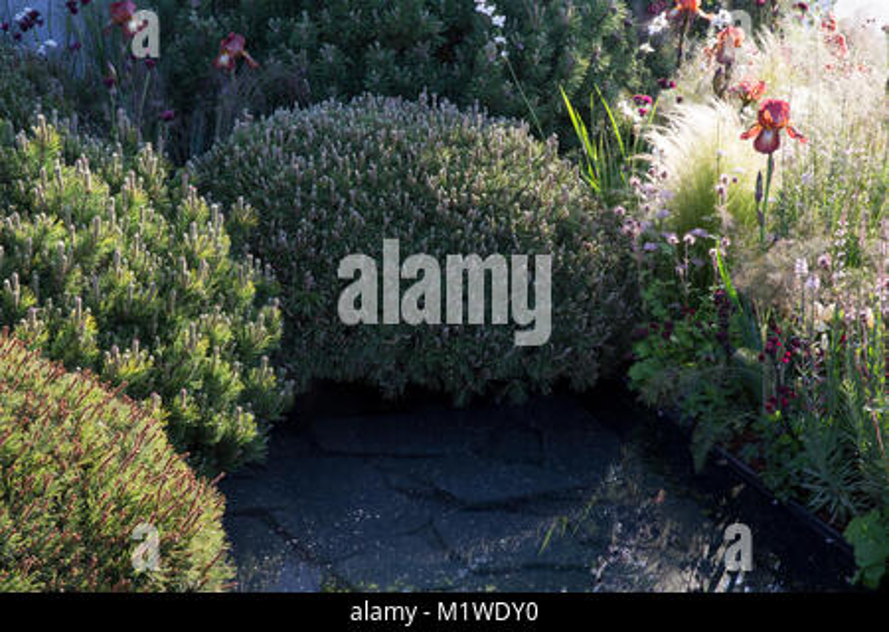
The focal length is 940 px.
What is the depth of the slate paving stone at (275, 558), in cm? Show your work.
Edges: (238, 575), (323, 576)
Physical size ≈ 32.6 cm
Size in pixels = √((323 − 238)² + (576 − 575)²) = 85 px
Depth = focal length × physical size / size in pixels = 940 × 32.6 / 85 = 360.5 cm
